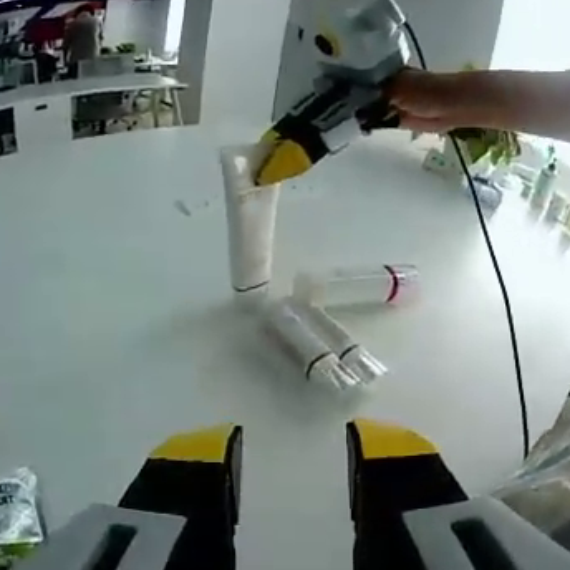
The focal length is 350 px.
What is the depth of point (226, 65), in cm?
232.1
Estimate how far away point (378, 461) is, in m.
0.082
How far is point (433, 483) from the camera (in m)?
0.068
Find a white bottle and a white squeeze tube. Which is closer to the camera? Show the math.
White bottle: pixel (370, 284), depth ≈ 40.7 cm
White squeeze tube: pixel (249, 202), depth ≈ 31.0 cm
Depths: 31.0 < 40.7
Answer: white squeeze tube
